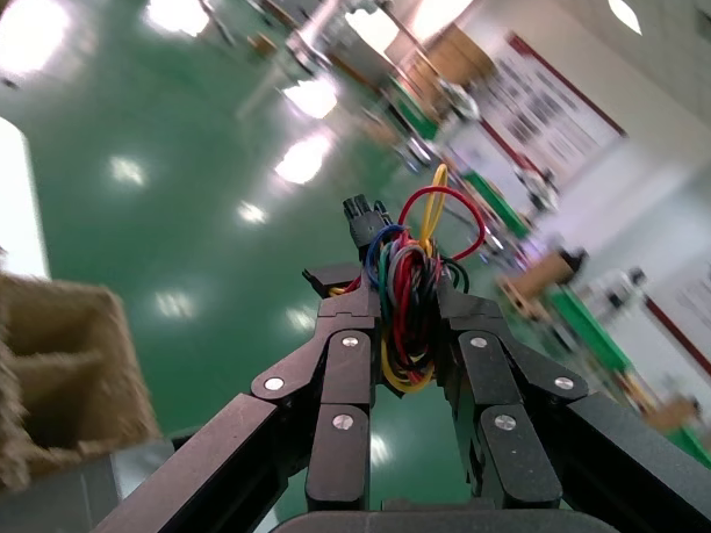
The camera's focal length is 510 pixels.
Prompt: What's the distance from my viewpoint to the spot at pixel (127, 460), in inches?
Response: It's roughly 18 in from the lens.

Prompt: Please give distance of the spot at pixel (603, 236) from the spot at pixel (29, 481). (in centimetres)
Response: Roughly 699 cm.

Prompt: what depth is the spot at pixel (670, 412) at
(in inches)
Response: It's 178 in away.

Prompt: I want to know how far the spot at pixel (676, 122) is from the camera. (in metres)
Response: Looks like 6.26 m.

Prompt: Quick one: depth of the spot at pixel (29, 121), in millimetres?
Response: I'd say 2169 mm.

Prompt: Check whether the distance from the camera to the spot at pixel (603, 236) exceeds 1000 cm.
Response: No

